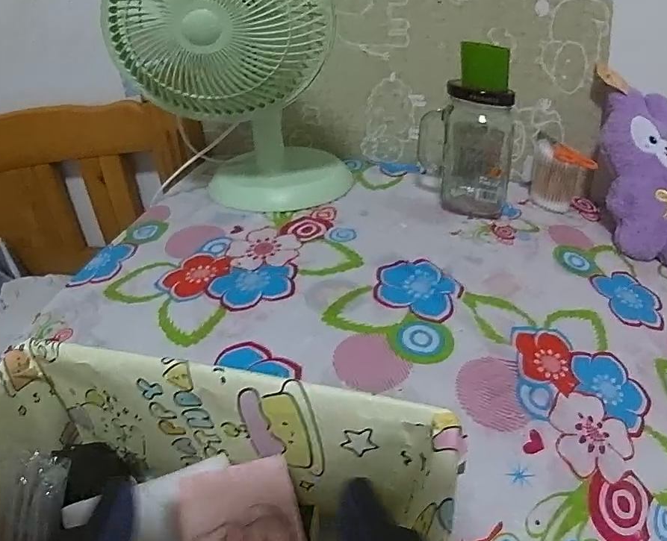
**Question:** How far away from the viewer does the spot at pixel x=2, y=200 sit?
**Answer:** 75.3 centimeters

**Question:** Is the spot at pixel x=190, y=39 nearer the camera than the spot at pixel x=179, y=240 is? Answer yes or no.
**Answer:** yes

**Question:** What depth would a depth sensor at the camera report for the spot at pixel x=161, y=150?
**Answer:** 63.8 centimeters

